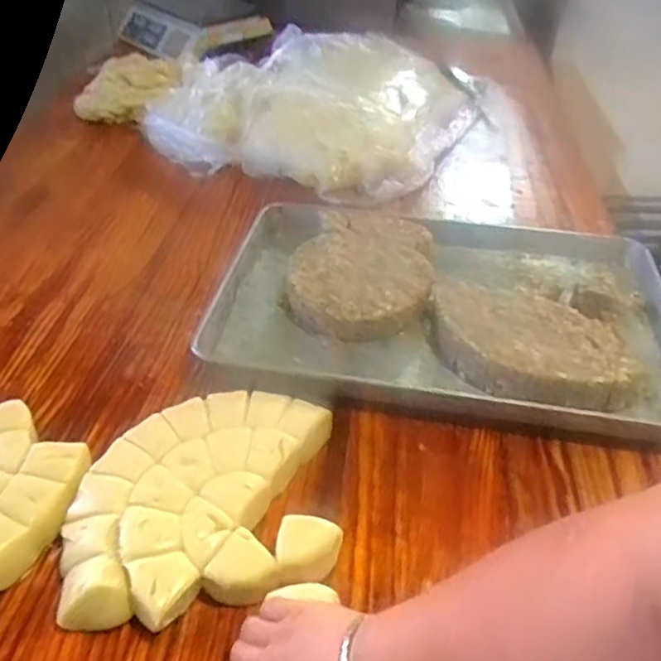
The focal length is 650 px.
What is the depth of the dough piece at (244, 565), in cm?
58.8
